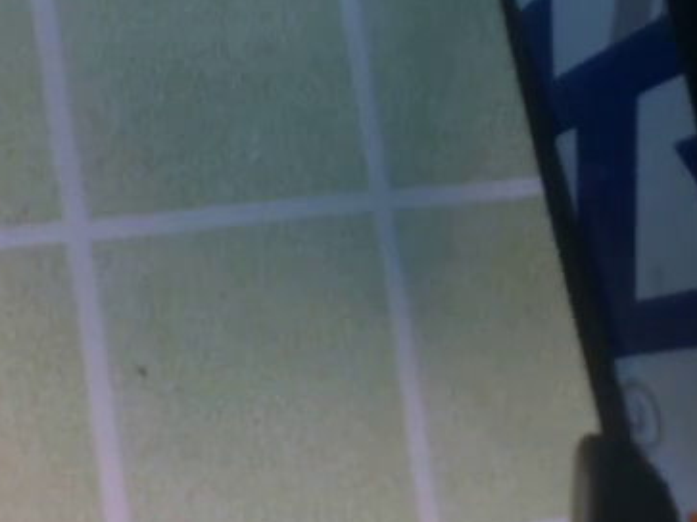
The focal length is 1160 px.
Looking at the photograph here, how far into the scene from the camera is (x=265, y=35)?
15.8 cm

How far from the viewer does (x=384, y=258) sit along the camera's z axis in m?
0.157

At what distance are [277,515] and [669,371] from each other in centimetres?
5.3

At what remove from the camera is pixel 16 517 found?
0.137 meters

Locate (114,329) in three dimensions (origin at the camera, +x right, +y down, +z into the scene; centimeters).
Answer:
(-2.9, 0.8, 14.4)

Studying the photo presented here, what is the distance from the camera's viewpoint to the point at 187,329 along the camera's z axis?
14.7 cm

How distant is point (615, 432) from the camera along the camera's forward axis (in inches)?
6.32

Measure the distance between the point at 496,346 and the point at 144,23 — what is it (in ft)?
0.207

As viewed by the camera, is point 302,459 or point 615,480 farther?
point 302,459

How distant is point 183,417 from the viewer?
0.476 ft

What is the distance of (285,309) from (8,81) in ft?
0.144

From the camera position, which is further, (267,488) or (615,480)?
(267,488)

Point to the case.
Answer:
[651,212]

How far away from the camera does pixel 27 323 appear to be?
14.1cm

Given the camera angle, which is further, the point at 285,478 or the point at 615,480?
the point at 285,478

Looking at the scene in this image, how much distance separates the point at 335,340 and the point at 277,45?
0.040 meters

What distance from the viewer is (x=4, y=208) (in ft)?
0.469

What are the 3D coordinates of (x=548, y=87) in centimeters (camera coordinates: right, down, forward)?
(2.8, -2.5, 16.6)
